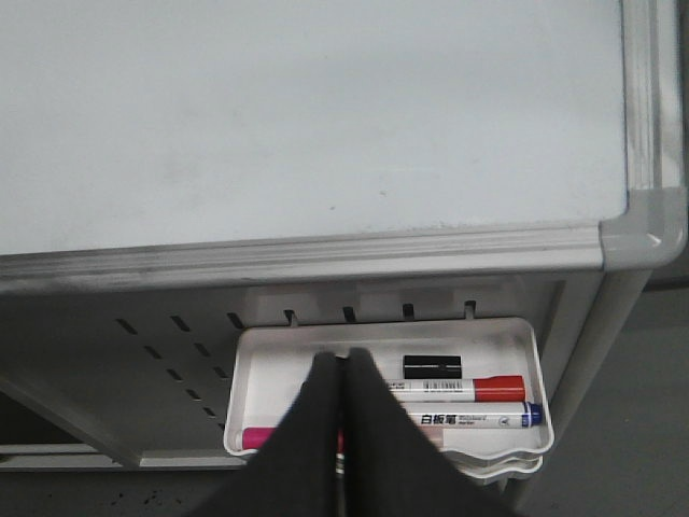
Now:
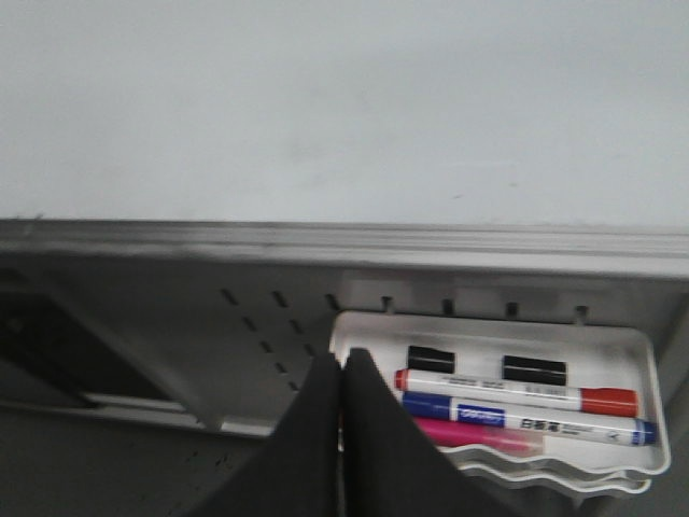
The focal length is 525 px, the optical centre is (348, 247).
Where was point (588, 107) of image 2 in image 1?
[437, 119]
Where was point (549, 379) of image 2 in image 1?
[446, 374]
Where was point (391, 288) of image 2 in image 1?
[294, 301]
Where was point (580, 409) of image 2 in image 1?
[475, 399]
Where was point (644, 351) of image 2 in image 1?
[529, 337]
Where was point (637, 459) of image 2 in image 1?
[527, 440]
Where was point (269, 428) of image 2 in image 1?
[192, 458]
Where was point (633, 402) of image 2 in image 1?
[521, 386]
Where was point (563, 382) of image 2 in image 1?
[459, 375]
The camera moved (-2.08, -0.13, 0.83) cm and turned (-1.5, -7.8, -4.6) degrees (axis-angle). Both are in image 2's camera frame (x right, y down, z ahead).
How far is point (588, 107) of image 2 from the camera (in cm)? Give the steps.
Match in image 1: (437, 119)
Lens distortion: small
With the camera's turn undone = (437, 119) rotated by (1.5, 7.8, 4.6) degrees = (525, 110)
Disparity in x = 525 - 588 = -63 px
Pixels from centre = 525 - 348 = 177 px
Depth = (focal length · move right - pixels from centre · move ahead) / disparity = (525 · (-2.08) - 177 · 0.83) / (-63) = (-1092 - 146.91) / (-63) = -1238.91 / (-63) = 19.7 cm
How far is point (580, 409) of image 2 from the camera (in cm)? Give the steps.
Match in image 1: (475, 399)
Lens distortion: small
With the camera's turn undone = (475, 399) rotated by (1.5, 7.8, 4.6) degrees = (540, 403)
Disparity in x = 540 - 580 = -40 px
Pixels from centre = 540 - 348 = 192 px
Depth = (focal length · move right - pixels from centre · move ahead) / disparity = (525 · (-2.08) - 192 · 0.83) / (-40) = (-1092 - 159.36) / (-40) = -1251.36 / (-40) = 31.3 cm
